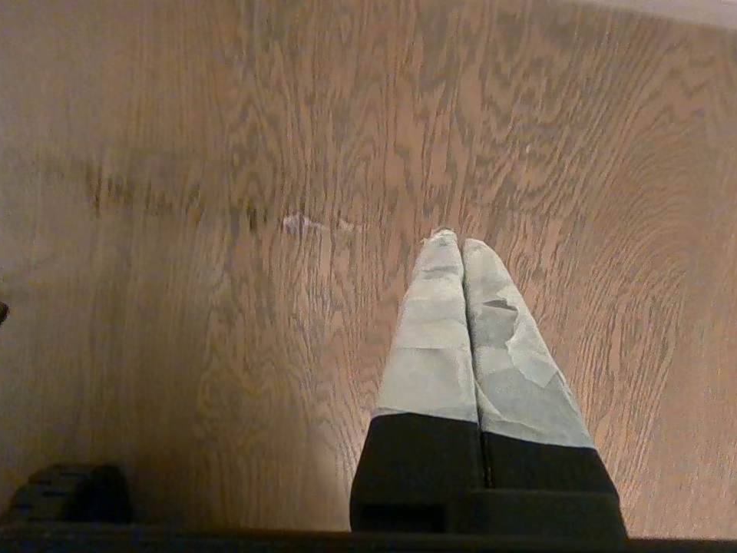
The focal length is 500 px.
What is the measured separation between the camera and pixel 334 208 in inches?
21.40

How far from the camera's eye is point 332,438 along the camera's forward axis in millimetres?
578

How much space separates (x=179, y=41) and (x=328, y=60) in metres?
0.16

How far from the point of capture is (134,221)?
1.840ft

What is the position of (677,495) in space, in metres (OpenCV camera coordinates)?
(0.372, 0.264, 0.556)

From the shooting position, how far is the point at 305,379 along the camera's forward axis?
57.1cm

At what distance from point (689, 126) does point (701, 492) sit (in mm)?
431

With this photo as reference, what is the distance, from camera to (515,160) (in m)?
0.52

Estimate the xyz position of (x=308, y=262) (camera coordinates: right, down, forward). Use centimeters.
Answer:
(-6.5, -1.5, 55.3)

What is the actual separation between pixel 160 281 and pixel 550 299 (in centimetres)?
43.5

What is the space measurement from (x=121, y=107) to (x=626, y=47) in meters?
0.54

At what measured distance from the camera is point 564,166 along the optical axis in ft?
1.71

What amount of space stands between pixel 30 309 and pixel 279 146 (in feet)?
1.10

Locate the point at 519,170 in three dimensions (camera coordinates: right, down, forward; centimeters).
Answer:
(16.4, -11.5, 52.4)

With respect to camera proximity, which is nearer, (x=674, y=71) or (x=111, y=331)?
(x=674, y=71)

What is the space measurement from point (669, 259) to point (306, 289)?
40.9 cm

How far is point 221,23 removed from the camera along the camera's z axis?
52.7cm

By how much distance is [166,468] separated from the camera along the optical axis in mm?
598

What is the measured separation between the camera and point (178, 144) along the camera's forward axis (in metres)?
0.55
